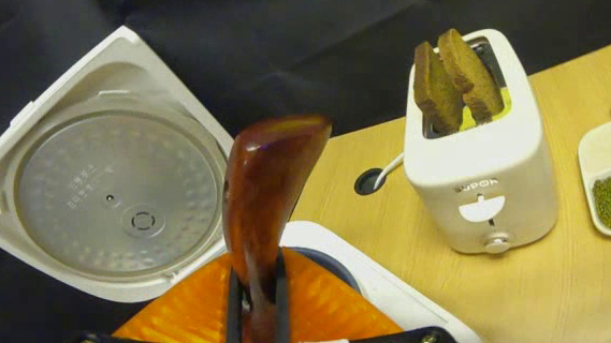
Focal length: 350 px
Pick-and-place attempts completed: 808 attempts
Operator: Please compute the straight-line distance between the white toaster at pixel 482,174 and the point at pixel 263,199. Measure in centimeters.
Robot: 20.4 centimetres
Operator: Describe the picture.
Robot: A gripper with orange fingers holds a glossy brown handle above an open-lidded white appliance, beside a white toaster with two slices of brown bread on a light wooden table.
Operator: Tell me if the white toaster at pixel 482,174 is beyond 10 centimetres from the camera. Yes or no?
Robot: yes
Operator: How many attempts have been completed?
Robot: 808 attempts have been completed.
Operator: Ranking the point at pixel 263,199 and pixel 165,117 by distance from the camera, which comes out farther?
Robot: pixel 165,117
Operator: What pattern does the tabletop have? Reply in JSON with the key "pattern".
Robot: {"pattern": "wood grain"}
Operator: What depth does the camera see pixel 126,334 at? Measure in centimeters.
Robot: 8.1 centimetres
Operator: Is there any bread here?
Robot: Yes, two slices
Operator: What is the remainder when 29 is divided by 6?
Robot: Five
